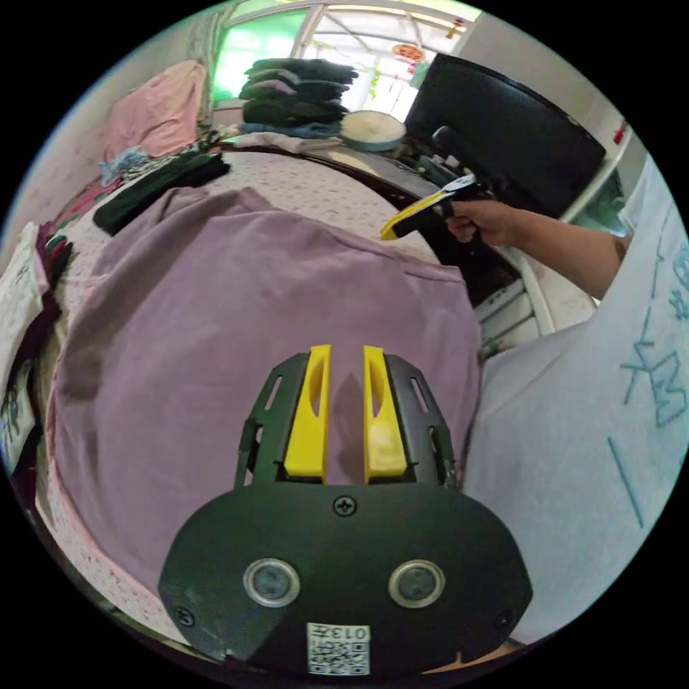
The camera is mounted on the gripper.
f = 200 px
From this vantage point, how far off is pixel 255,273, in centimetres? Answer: Its depth is about 25.3 cm.
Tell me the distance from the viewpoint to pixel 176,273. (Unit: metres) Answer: That's 0.221 m.
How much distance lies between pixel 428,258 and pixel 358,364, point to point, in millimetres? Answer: About 321 mm.
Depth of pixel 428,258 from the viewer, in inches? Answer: 15.8 in or so.
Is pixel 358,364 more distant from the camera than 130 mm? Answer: Yep.
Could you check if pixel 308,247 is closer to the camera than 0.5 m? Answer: Yep.
